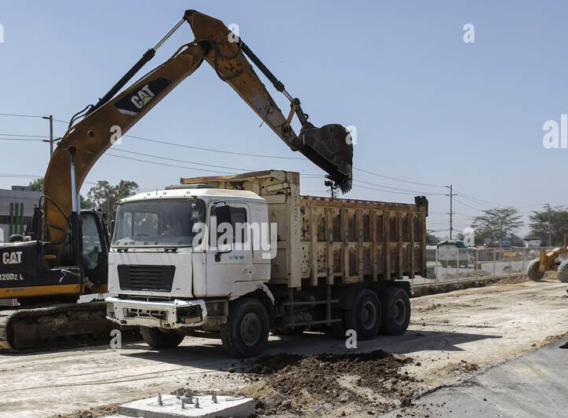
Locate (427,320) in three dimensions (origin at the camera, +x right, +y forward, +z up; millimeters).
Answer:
(4052, 21679, -3168)

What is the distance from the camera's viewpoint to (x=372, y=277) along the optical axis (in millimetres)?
17535

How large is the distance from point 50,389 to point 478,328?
11.8 metres

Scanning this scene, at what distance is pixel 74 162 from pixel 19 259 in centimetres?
230

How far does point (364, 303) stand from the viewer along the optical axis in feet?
56.3

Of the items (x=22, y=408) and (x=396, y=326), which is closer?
(x=22, y=408)

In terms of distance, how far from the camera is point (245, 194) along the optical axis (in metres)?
14.3

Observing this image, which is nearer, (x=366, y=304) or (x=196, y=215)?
(x=196, y=215)

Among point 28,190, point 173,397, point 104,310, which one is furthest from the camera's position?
point 28,190

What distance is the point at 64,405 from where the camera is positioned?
9.42 meters

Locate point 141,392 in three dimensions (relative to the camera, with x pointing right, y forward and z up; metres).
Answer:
(-1.99, 10.36, -2.56)

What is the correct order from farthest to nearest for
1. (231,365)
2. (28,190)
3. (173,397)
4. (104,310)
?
(28,190) → (104,310) → (231,365) → (173,397)

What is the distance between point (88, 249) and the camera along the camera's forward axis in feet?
52.5

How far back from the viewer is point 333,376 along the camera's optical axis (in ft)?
36.9

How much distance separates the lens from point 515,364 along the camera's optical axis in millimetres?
12986

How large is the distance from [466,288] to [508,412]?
96.5ft

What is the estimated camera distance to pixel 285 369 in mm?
11768

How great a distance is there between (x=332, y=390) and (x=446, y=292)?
2612cm

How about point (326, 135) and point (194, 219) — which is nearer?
point (194, 219)

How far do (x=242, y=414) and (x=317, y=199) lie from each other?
7678 mm

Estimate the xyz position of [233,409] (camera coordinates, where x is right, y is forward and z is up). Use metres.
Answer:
(-0.57, 8.46, -2.28)

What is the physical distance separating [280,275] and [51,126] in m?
34.2

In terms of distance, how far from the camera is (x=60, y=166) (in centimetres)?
1551
